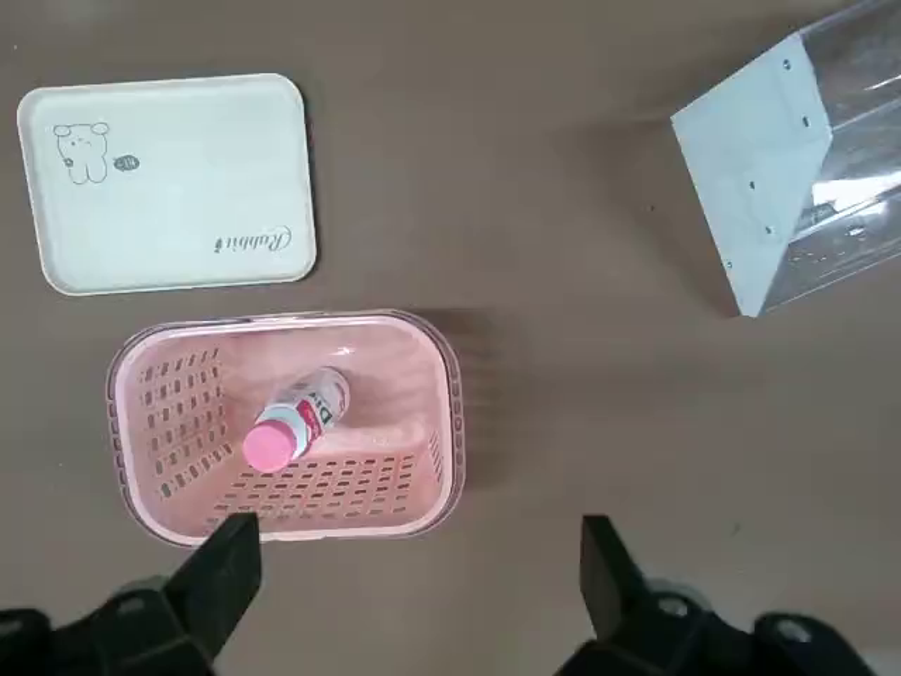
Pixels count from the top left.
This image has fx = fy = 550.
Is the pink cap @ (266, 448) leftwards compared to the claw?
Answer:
Yes
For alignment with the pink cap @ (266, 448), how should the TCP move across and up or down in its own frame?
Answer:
Left by 14.4 centimeters / down by 6.5 centimeters
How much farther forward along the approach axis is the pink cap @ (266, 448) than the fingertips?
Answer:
26.7 centimeters
